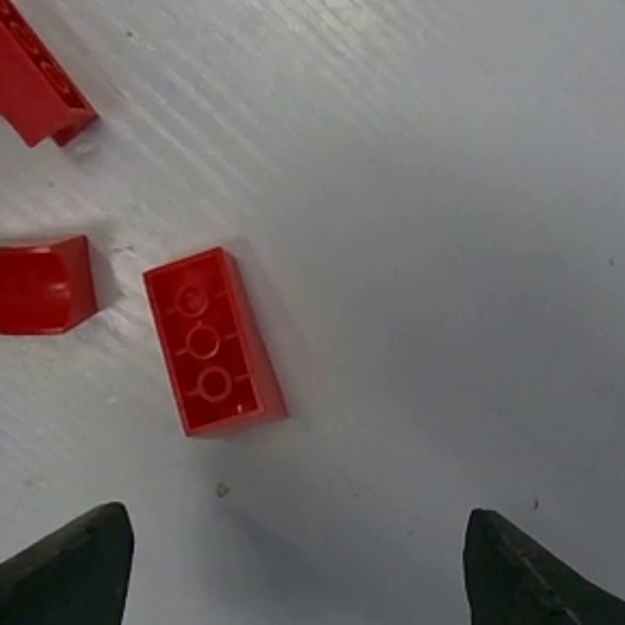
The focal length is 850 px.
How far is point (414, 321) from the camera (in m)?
0.162
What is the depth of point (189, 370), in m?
0.157
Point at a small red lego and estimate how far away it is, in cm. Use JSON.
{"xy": [31, 288], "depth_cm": 15.3}
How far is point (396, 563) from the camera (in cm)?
17.9
